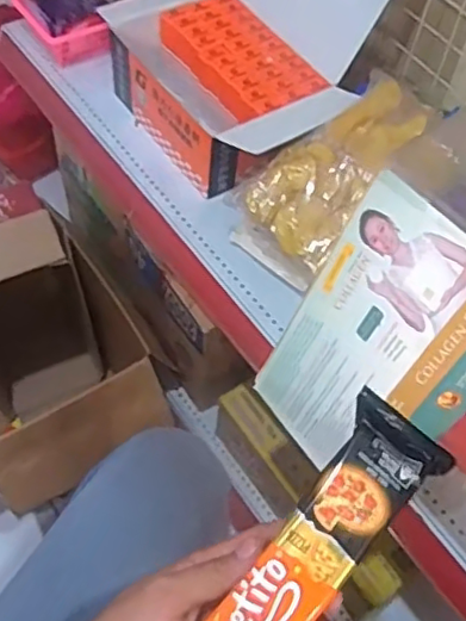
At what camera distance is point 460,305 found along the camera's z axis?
0.49 metres

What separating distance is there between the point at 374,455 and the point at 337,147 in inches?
19.88

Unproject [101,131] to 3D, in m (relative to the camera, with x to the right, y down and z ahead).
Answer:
(-0.181, -0.247, 0.962)

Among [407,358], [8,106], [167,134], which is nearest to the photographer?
[407,358]

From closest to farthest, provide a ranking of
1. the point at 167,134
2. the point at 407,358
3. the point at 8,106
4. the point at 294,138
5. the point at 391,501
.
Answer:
the point at 391,501 < the point at 407,358 < the point at 294,138 < the point at 167,134 < the point at 8,106

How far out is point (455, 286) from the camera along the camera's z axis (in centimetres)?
48.6

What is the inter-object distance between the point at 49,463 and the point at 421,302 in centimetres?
57.3

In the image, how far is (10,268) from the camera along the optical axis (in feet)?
2.94

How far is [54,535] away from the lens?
1.777 ft

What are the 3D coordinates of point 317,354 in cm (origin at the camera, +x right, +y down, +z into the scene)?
(7.4, 3.8, 60.0)

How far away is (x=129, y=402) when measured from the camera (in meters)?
0.91

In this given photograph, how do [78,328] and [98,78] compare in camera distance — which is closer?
[98,78]

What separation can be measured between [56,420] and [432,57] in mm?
701

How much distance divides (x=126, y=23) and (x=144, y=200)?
0.24 m

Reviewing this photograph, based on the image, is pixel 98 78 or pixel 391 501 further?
pixel 98 78

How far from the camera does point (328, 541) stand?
33.2cm

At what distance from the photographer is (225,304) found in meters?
0.85

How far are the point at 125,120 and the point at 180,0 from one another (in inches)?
7.10

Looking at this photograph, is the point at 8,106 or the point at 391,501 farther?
the point at 8,106

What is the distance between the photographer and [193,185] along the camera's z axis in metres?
0.91

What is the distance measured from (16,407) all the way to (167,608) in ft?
2.87

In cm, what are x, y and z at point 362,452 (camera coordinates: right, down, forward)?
(6.5, 7.1, 34.2)

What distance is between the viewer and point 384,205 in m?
0.52
